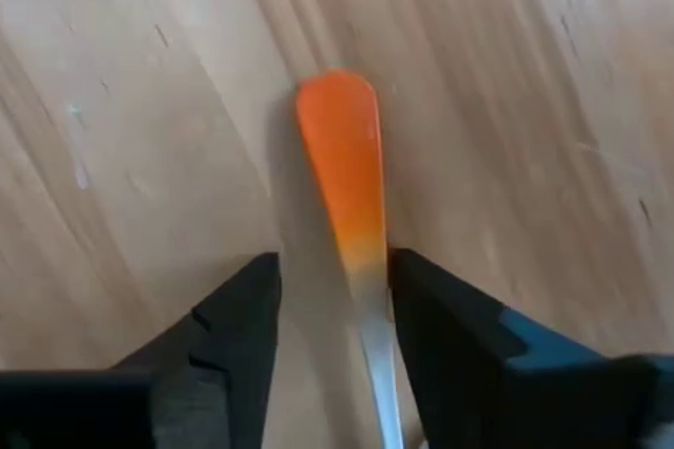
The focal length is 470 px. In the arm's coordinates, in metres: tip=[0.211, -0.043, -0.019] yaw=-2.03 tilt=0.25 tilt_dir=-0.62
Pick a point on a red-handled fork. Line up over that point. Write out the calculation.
Red-handled fork: pixel (346, 164)
Where the gripper would land: (334, 271)
Error right in the image ~ 0.001 m
Error up in the image ~ 0.025 m
Image right, in the arm's axes = (cos(yaw), sin(yaw)) = (cos(-2.03), sin(-2.03)) = (-0.443, -0.896)
Image up, in the arm's axes = (-sin(yaw), cos(yaw)) = (0.896, -0.443)
Move = error right * image right + error up * image up = 0.001 * (-0.443, -0.896) + 0.025 * (0.896, -0.443) = (0.022, -0.012) m
Target = tip + move = (0.211, -0.043) + (0.022, -0.012) = (0.233, -0.055) m
Distance to move = sqrt(0.022**2 + (-0.012)**2) = 0.025 m
Lined up before the move (within 0.02 m)? 0.025 >= 0.02, so no
